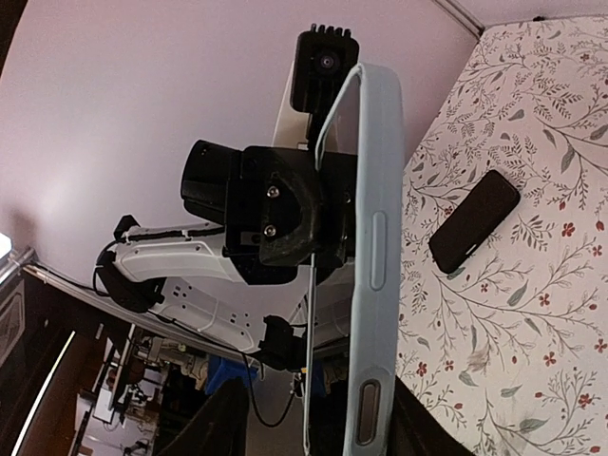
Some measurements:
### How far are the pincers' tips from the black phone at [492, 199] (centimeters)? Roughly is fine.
Roughly 38 centimeters

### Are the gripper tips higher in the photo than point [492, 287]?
No

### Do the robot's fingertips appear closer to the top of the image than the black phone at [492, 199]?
No

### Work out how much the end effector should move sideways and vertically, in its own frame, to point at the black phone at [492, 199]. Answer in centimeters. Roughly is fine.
Right by 24 centimeters and down by 4 centimeters

